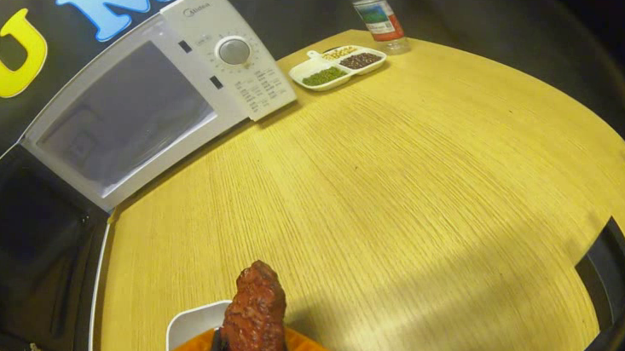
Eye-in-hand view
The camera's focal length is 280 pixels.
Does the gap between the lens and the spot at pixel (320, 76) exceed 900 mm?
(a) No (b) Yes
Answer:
a
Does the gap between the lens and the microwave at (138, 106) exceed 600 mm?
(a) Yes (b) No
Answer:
b
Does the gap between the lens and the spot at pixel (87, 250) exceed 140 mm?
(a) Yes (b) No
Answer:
a
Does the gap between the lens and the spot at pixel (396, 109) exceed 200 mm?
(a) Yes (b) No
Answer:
a
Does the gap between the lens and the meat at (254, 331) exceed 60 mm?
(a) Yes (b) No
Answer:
a
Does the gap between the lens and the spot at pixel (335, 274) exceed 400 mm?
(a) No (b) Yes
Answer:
a
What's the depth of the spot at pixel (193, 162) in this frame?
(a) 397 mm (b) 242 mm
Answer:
a
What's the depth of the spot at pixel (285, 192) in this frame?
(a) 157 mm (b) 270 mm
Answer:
b
